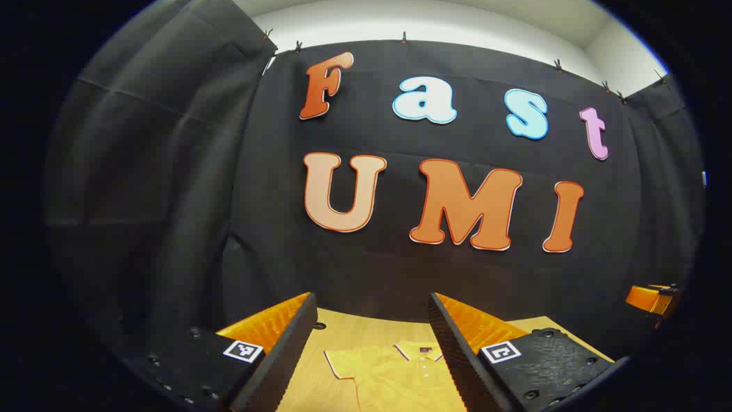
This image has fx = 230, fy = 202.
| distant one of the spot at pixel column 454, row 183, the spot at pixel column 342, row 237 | spot at pixel column 342, row 237 |
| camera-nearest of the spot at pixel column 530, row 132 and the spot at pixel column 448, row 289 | spot at pixel column 530, row 132 |
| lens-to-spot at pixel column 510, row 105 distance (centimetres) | 58.5 |
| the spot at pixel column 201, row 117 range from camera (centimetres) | 58.0 |
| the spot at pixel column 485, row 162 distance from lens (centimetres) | 64.7 |
